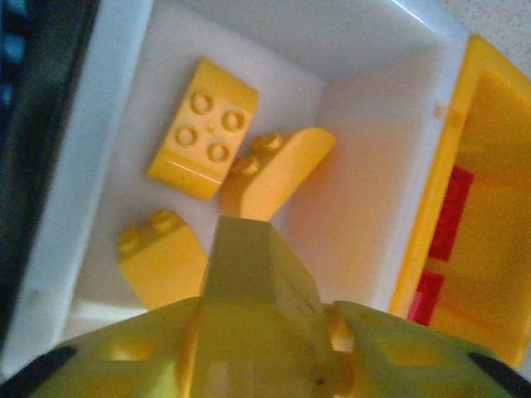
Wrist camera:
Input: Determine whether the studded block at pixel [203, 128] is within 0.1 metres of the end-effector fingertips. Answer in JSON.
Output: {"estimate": true}
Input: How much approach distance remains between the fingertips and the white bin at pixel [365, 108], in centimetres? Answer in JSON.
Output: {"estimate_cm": 8.5}
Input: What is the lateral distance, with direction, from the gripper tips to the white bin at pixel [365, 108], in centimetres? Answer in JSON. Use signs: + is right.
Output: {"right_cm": 4.3}
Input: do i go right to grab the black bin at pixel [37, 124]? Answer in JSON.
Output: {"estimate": false}
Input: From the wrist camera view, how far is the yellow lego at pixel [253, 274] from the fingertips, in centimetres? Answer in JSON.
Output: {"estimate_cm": 1.8}
